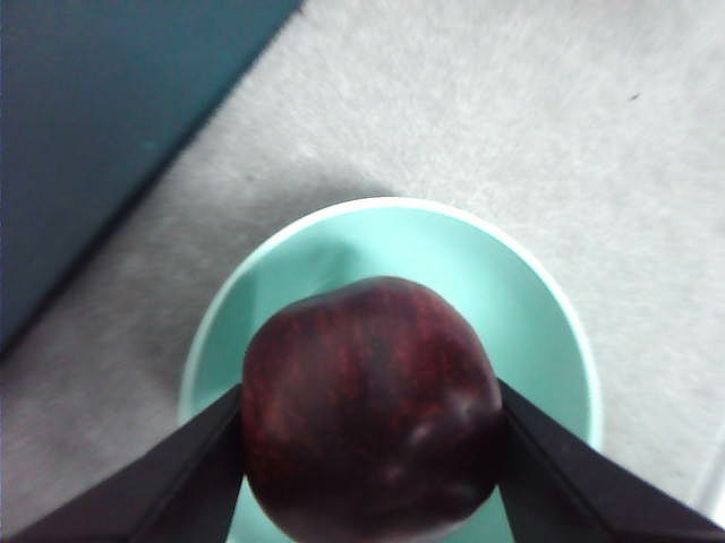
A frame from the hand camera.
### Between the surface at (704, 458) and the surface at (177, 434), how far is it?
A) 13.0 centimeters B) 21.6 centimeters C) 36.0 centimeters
B

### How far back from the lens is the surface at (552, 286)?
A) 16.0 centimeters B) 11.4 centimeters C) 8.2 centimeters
A

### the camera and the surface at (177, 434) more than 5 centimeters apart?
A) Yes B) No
A

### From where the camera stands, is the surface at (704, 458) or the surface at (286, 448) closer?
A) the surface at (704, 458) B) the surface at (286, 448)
B

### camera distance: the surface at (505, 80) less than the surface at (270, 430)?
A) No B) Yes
A

